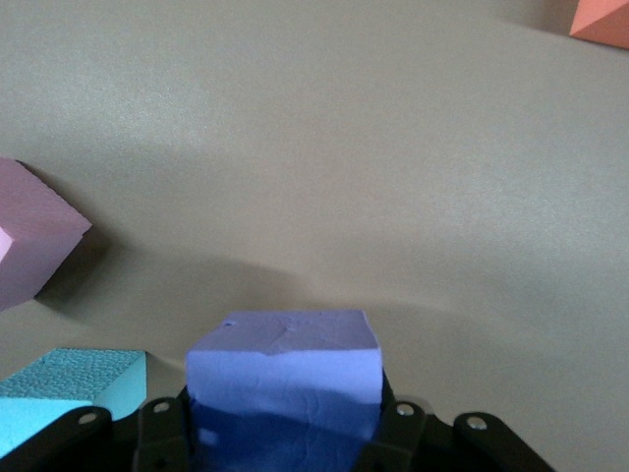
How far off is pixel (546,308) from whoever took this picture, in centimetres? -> 23.7
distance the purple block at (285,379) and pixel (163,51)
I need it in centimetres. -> 19.9
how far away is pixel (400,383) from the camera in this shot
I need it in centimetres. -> 24.5
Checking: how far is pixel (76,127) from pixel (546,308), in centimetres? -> 30.7
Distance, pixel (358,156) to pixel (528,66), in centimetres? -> 11.0
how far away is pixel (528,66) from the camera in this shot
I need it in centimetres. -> 21.7
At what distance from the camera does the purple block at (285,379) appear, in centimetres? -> 11.2
